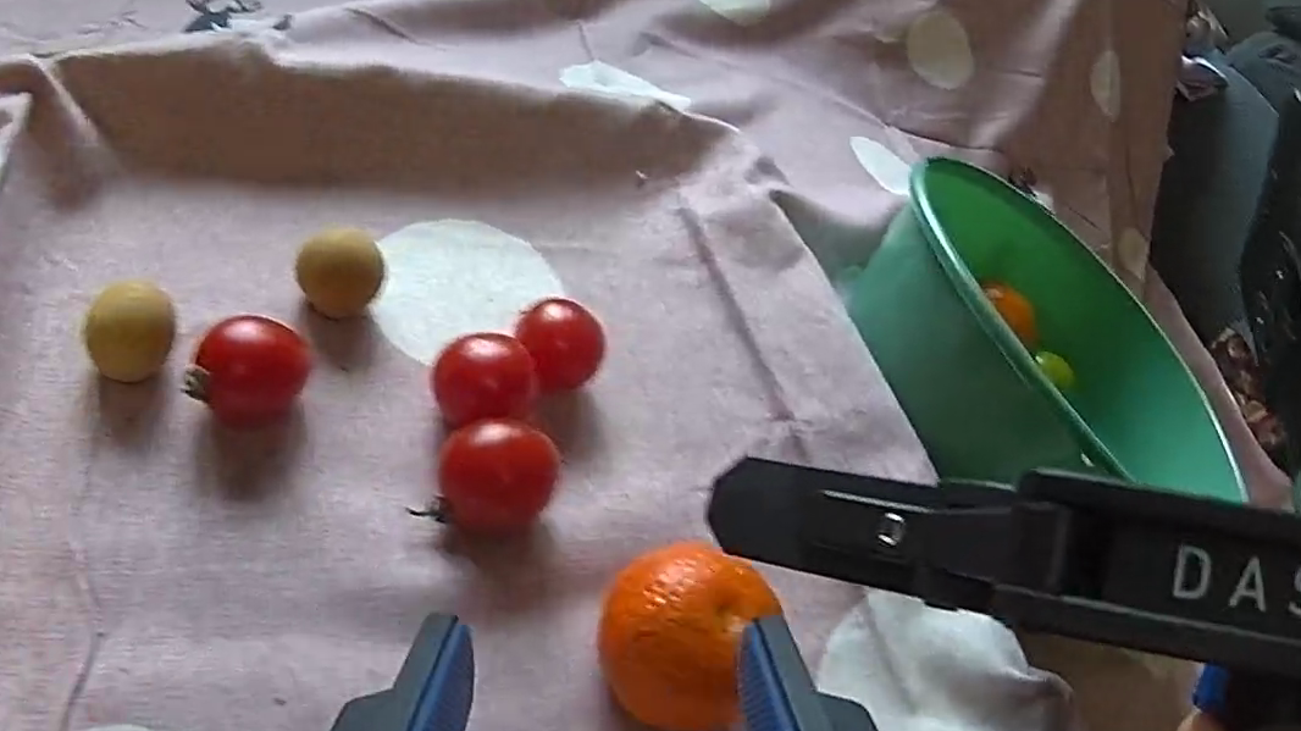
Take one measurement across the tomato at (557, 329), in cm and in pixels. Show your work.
True size ≈ 2.7 cm
Opposite edges: (543, 300), (584, 383)
Size in pixels = √((584 − 543)² + (383 − 300)²) = 93 px
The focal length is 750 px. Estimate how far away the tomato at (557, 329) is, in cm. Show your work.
Depth = focal length × true size ÷ size in pixels = 750 × 2.7 ÷ 93 = 21.8 cm
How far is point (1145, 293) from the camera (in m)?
0.600
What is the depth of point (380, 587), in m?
0.167
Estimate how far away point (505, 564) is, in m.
0.183
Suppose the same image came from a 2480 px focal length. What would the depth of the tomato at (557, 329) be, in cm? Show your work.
Depth = focal length × true size ÷ size in pixels = 2480 × 2.7 ÷ 93 = 72.0 cm
